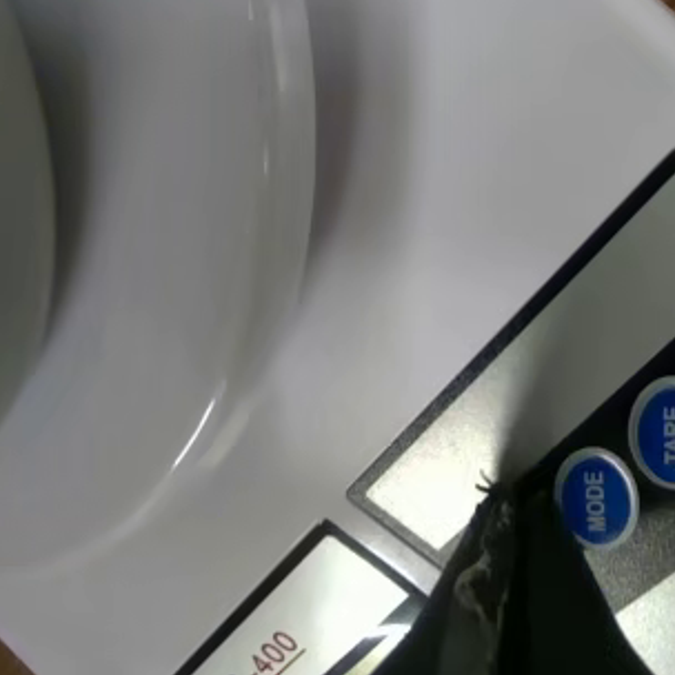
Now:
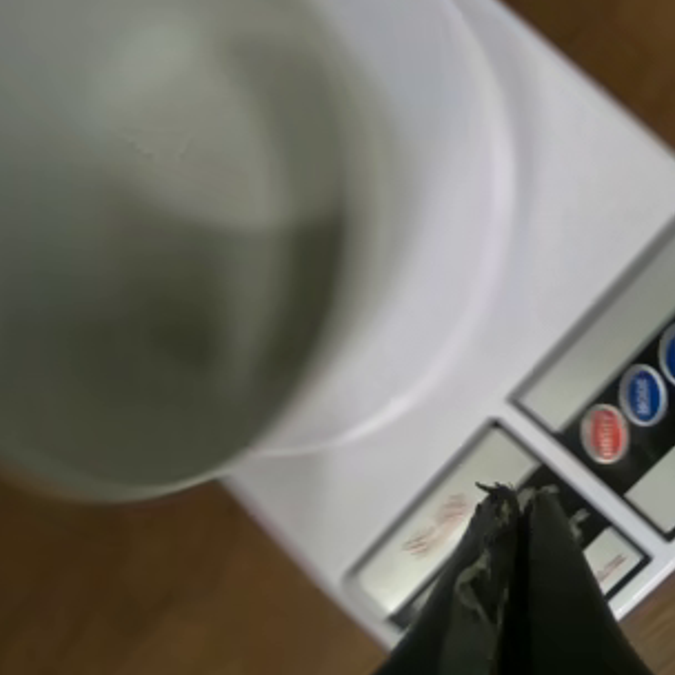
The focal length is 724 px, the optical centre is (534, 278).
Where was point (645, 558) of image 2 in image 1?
out of view
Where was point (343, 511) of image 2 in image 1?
[104, 644]
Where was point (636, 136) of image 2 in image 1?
out of view
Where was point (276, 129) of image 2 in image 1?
out of view
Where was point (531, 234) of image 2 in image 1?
[365, 186]
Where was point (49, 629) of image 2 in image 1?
out of view
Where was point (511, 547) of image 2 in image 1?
on the gripper
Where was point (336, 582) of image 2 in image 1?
out of view
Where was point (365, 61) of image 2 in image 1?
out of view
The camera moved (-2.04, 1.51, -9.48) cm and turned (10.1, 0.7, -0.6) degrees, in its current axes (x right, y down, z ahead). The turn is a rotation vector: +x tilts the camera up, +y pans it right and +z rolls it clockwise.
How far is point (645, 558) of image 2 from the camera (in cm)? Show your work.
Match in image 1: out of view, so can't triangulate
Depth ≈ 18.8 cm
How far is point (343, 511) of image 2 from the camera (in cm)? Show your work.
Match in image 1: (104, 644)
Lens distortion: small
Without the rotation = (104, 644) rotated by (-10.1, -0.7, 0.6) degrees = (36, 820)
Parallax in y = 820 − 511 = 309 px
Pixels from centre = 820 − 278 = 542 px
Depth = (focal length × move down − pixels from centre × move ahead) / parallax = (724 × 1.51 − 542 × (-9.48)) / 309 = (1093.24 − (-5138.16)) / 309 = 6231.4 / 309 = 20.2 cm
